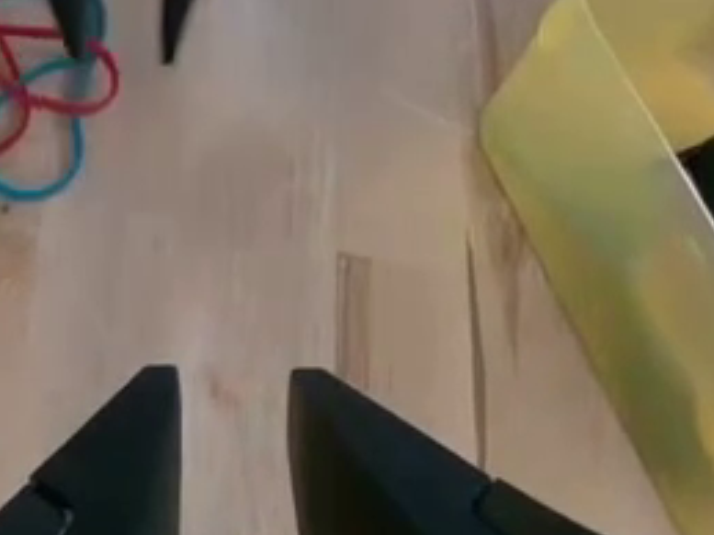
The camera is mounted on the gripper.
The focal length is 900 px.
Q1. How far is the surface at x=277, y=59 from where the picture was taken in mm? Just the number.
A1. 289

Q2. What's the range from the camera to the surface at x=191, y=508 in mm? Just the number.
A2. 226

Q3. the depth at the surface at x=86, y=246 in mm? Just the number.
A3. 239

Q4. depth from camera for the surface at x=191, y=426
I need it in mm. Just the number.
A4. 234

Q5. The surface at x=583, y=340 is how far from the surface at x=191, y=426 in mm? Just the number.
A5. 128

